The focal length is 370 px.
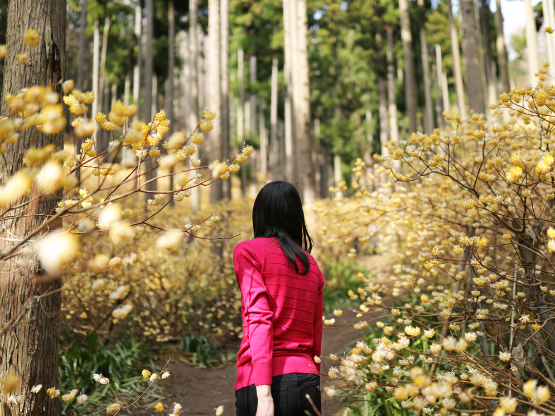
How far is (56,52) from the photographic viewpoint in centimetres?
228

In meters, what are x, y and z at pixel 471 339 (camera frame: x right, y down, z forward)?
(0.84, 0.57, 1.60)

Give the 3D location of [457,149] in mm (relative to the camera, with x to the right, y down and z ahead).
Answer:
(2108, -690, 4345)

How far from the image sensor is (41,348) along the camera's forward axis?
2138mm

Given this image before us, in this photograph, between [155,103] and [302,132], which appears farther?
[155,103]

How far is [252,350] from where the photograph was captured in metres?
1.38

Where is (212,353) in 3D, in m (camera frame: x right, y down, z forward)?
(-0.79, 1.78, 4.54)

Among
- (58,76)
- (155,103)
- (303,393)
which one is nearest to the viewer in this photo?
(303,393)

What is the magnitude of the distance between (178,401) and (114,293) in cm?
259

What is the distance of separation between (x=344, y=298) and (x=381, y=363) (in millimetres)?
4599

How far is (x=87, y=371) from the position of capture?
3241 mm

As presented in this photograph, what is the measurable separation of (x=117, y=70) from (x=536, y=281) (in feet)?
75.5

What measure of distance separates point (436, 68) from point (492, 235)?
78.4 feet

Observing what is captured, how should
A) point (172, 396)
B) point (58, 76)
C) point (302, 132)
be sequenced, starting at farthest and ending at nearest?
point (302, 132) → point (172, 396) → point (58, 76)

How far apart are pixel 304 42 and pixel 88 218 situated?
7.60 meters

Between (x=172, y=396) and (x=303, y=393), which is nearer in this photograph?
(x=303, y=393)

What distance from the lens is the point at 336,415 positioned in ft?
9.61

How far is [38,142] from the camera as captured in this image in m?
2.18

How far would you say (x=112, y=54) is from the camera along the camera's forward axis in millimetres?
20822

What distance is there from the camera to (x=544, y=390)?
3.50ft

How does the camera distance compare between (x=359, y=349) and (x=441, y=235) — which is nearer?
(x=359, y=349)

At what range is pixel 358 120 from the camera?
22.3 meters

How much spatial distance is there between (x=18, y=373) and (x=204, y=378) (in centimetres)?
219
